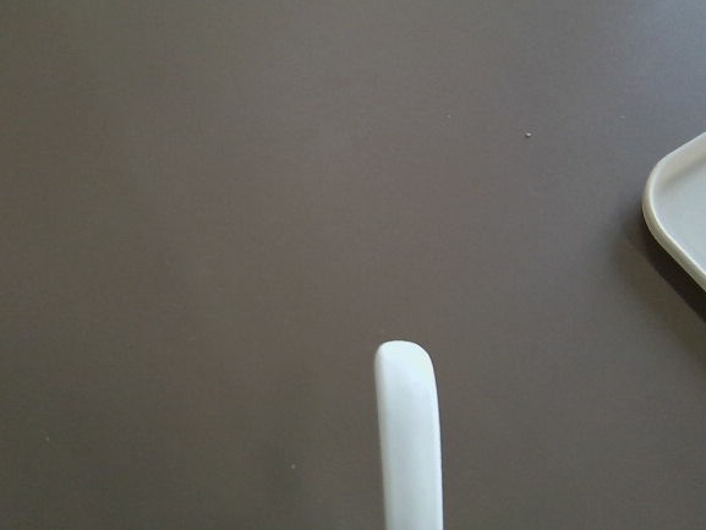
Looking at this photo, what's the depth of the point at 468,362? 24.9 centimeters
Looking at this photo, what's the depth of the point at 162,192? 29.7 centimeters
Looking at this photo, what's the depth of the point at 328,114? 31.1 centimeters
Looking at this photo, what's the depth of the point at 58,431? 24.8 centimeters
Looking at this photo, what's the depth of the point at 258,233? 28.3 centimeters
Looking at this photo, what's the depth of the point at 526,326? 25.4 centimeters
